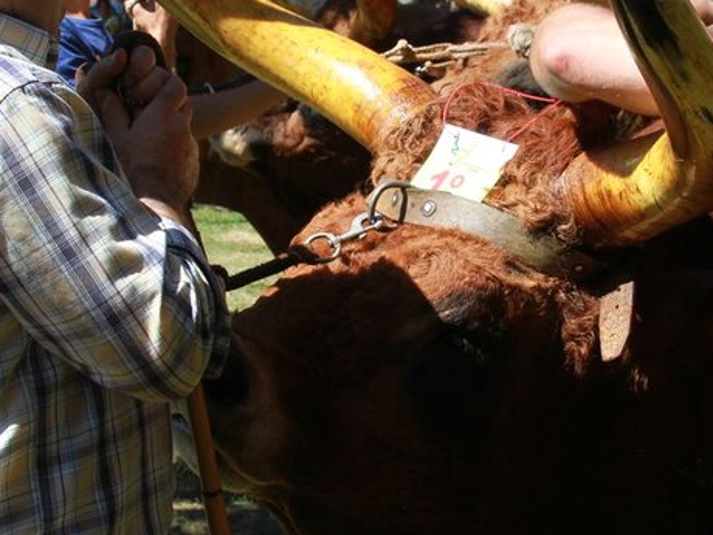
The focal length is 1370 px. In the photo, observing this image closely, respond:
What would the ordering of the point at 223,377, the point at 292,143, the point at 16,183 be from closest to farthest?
the point at 16,183 → the point at 223,377 → the point at 292,143

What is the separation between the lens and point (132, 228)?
2063mm

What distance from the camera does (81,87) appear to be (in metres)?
2.45

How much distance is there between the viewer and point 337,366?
7.92 ft

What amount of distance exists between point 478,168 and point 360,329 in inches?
15.6

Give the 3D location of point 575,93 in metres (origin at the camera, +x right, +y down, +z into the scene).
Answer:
(0.37, -0.29, 2.28)

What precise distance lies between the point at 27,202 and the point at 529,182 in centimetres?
96

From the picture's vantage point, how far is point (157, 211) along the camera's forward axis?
7.20 feet

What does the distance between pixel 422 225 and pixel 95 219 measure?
72 cm

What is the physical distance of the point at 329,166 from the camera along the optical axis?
6572mm

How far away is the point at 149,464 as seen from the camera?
2296 mm

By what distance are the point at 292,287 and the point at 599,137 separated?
64cm

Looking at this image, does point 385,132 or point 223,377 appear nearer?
point 223,377

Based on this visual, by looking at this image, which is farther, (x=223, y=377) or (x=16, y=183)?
(x=223, y=377)

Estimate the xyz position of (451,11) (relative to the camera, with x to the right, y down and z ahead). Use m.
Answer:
(0.45, -1.20, 6.44)

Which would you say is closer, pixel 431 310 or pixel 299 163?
pixel 431 310

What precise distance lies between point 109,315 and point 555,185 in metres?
0.91

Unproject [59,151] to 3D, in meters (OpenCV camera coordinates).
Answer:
(-0.43, -0.17, 2.02)

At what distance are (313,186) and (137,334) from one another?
186 inches

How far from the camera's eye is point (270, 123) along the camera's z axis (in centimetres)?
669

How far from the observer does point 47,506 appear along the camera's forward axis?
7.08 ft

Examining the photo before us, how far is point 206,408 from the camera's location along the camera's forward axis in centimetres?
242

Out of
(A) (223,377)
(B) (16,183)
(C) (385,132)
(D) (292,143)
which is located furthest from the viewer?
(D) (292,143)
